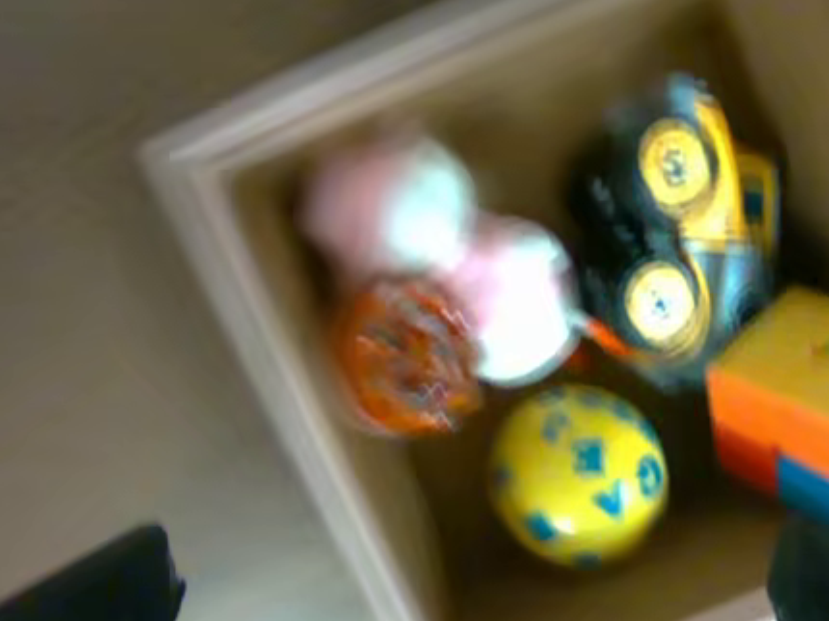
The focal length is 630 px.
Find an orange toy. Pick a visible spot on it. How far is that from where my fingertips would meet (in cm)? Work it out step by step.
Where the fingertips would meet: at (474, 555), depth ≈ 9.5 cm
Orange toy: at (401, 361), depth ≈ 20.6 cm
Ahead = object depth − fingertip depth = 20.6 − 9.5 = 11.1 cm
Right of the fingertips ≈ -2.5 cm
Down from the fingertips ≈ -2.5 cm
Total distance = √(ahead² + right² + down²) = √(11.1² + (-2.5)² + (-2.5)²) = 11.6 cm
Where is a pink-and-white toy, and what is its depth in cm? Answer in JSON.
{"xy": [438, 236], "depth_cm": 21.1}
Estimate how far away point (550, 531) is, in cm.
22.9
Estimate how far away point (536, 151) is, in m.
0.254
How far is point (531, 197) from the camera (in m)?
0.257
